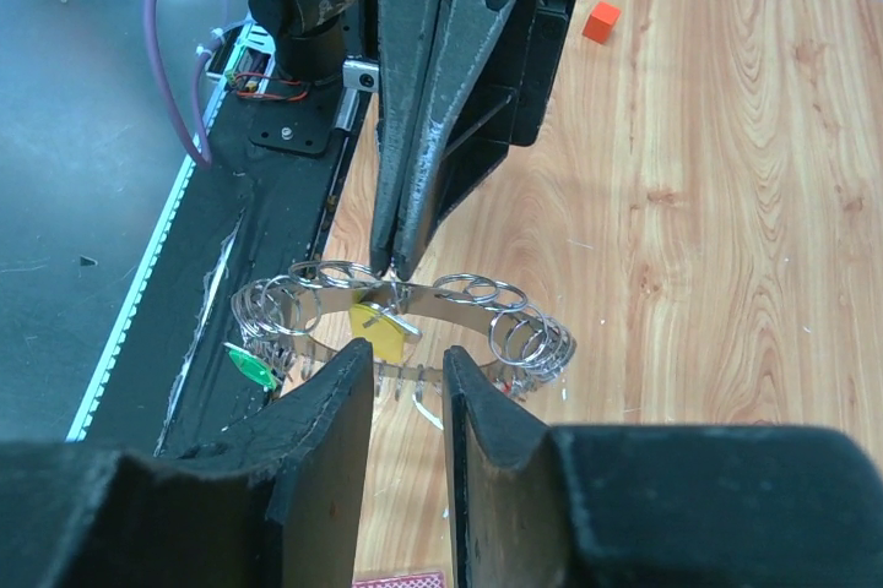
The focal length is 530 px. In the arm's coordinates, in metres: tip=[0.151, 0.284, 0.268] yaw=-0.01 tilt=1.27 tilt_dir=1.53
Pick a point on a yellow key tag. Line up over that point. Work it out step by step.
Yellow key tag: at (366, 321)
Spot straight below the gripper: (387, 449)
Gap right in the picture ~ -0.012 m
Gap up in the picture ~ 0.018 m
Picture right, in the arm's axes = (cos(yaw), sin(yaw)) = (cos(-0.01), sin(-0.01)) = (1.000, -0.010)
Picture up, in the arm's axes = (-sin(yaw), cos(yaw)) = (0.010, 1.000)
Move = gap right * picture right + gap up * picture up = -0.012 * (1.000, -0.010) + 0.018 * (0.010, 1.000) = (-0.012, 0.018) m
Target = tip + move = (0.151, 0.284) + (-0.012, 0.018) = (0.139, 0.302) m
Distance to move = sqrt((-0.012)**2 + 0.018**2) = 0.022 m
Lined up before moving (within 0.02 m)? 0.022 >= 0.02, so no
